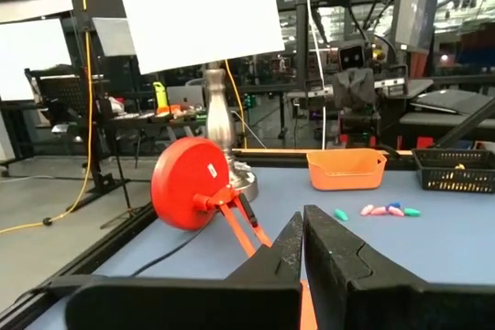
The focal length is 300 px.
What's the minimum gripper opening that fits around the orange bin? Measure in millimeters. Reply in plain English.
148 millimetres wide.
